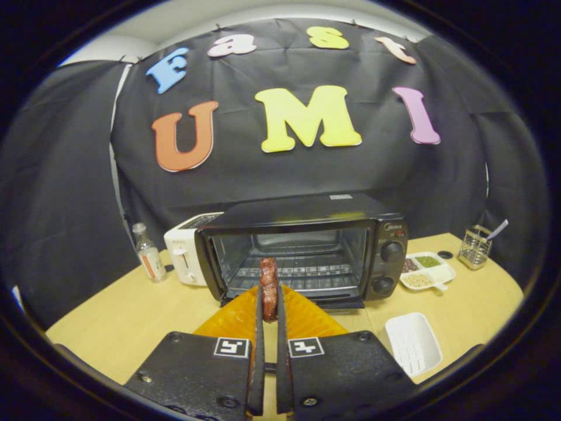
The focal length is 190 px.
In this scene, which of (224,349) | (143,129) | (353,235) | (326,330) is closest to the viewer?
(224,349)

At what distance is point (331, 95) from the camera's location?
1.802ft

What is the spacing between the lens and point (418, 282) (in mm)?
291

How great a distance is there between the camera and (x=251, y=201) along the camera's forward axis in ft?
2.126

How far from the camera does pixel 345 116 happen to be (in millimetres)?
561

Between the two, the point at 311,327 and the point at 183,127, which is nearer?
the point at 311,327

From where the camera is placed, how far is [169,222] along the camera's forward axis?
0.686 m

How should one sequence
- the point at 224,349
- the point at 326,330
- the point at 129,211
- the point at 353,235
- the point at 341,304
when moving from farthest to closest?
the point at 129,211, the point at 353,235, the point at 341,304, the point at 326,330, the point at 224,349

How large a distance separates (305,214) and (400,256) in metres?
0.171

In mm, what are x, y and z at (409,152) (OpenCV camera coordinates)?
(487, -248, 545)

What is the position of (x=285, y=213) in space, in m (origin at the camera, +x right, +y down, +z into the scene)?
(0.009, 0.006, 0.325)

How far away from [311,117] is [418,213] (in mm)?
579

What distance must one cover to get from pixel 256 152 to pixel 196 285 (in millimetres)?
510

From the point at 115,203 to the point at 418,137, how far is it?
1377 millimetres

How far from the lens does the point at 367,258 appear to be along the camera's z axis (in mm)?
263

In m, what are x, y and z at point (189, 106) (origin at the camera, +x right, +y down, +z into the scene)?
(-0.363, -0.494, 0.584)

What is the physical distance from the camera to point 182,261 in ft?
1.233

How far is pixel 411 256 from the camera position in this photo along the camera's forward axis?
393mm

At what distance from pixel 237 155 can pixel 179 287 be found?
516 millimetres

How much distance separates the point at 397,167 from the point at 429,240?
1.030ft

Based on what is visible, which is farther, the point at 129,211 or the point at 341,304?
the point at 129,211

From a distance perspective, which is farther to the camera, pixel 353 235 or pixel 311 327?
pixel 353 235

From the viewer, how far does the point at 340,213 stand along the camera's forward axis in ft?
0.949
